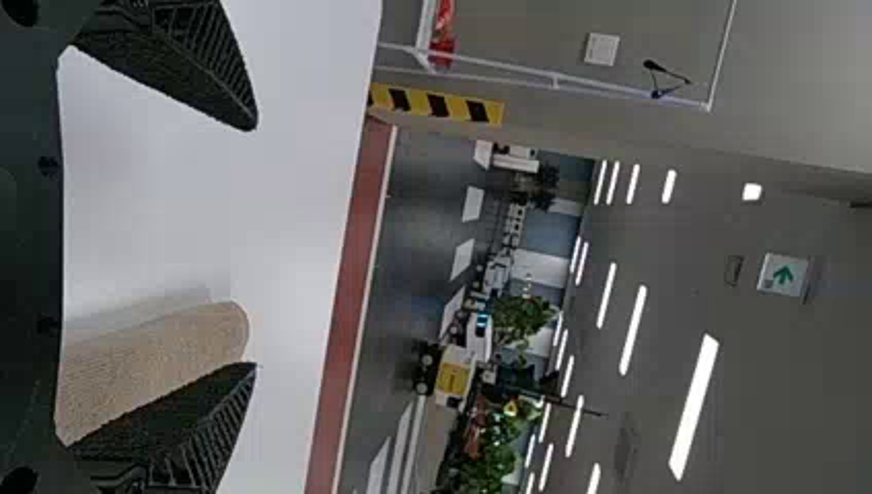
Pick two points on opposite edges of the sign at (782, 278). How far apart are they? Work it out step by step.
Actual size ≈ 21.8 cm
Edge pixels: (780, 292), (786, 256)
Apparent size = √((786 - 780)² + (292 - 256)²) = 36 px
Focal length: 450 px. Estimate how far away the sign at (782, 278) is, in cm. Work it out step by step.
Distance = focal length · actual size / apparent size = 450 · 21.8 / 36 = 272.5 cm
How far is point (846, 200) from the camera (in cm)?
230.0
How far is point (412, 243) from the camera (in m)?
4.24
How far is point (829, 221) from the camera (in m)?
2.57
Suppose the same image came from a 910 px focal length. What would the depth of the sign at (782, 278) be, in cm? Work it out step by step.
Distance = focal length · actual size / apparent size = 910 · 21.8 / 36 = 551.1 cm
